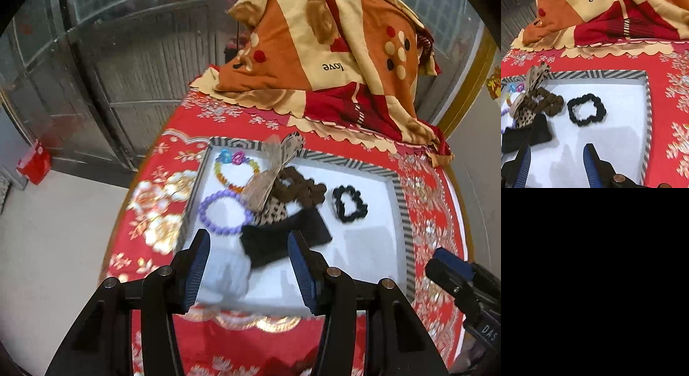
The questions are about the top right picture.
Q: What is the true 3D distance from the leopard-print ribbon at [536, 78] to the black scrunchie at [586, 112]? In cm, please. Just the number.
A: 12.0
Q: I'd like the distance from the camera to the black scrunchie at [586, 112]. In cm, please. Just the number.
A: 28.1
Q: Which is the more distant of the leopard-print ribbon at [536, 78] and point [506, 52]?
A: point [506, 52]
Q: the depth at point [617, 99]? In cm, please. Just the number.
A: 28.5
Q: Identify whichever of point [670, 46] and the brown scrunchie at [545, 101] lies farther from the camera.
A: point [670, 46]
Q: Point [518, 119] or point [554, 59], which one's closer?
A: point [518, 119]
